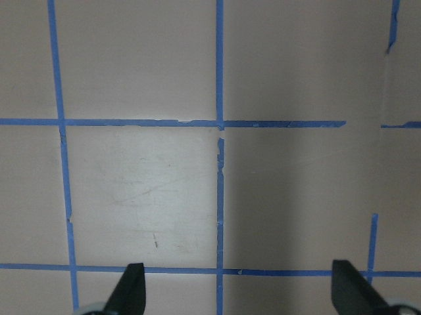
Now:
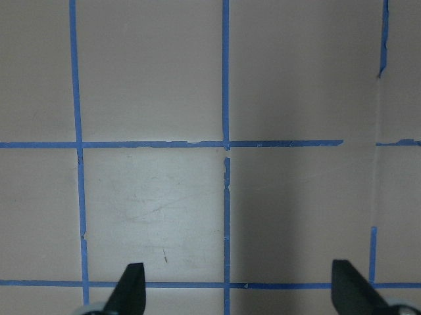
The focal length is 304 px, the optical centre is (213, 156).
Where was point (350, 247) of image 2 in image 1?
[349, 234]
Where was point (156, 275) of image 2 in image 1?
[146, 260]
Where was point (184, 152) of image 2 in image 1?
[175, 132]
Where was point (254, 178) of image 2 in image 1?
[249, 161]
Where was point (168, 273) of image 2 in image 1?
[158, 259]
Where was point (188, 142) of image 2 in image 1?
[179, 120]
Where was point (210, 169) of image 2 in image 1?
[203, 150]
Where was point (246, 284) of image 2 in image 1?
[240, 270]
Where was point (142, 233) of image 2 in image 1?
[130, 217]
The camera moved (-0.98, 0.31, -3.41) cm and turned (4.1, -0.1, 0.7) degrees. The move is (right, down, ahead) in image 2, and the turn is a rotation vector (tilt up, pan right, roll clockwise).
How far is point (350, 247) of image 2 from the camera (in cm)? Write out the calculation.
Match in image 1: (349, 234)
Lens distortion: small
Corrected for the turn = (349, 234) rotated by (-4.1, 0.1, -0.7) degrees = (354, 256)
Parallax in y = 256 - 247 = 9 px, too small to triangulate
Depth by eye ≈ 50.4 cm
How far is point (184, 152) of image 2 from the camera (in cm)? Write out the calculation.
Match in image 1: (175, 132)
Lens distortion: small
Corrected for the turn = (175, 132) rotated by (-4.1, 0.1, -0.7) degrees = (175, 154)
Parallax in x = 175 - 184 = -9 px, too small to triangulate
Depth by eye ≈ 49.5 cm
